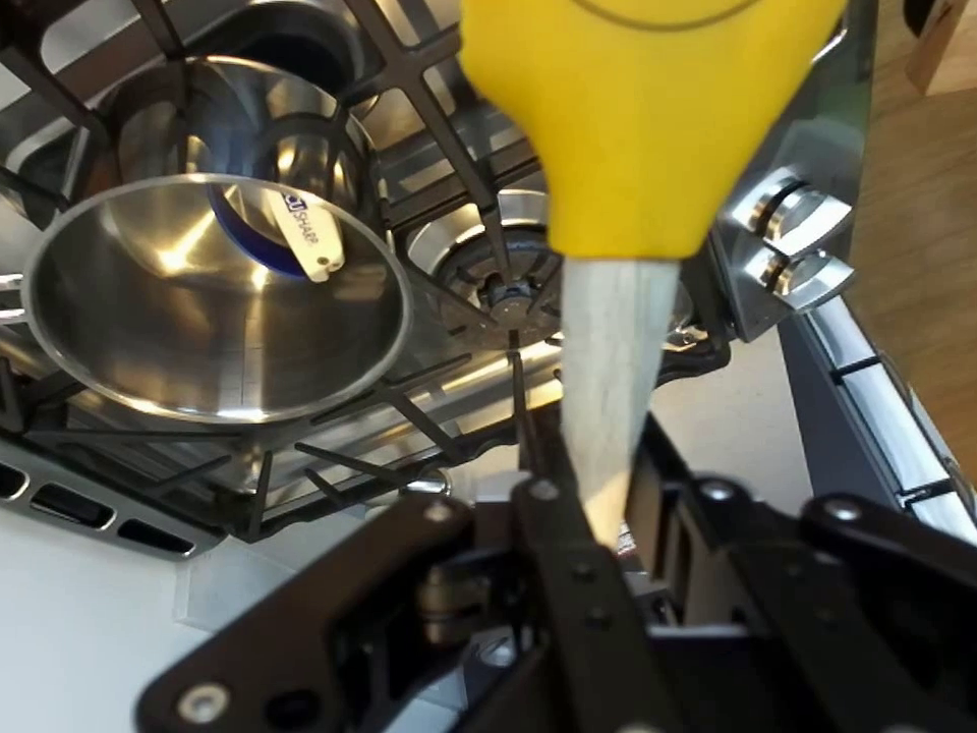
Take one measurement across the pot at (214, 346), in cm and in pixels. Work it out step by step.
True size ≈ 15.4 cm
Edge pixels: (85, 384), (144, 71)
Size in the image = √((144 - 85)² + (384 - 71)²) = 319 px
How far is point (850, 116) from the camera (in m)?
0.491
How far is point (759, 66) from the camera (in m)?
0.117
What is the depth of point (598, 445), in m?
0.149
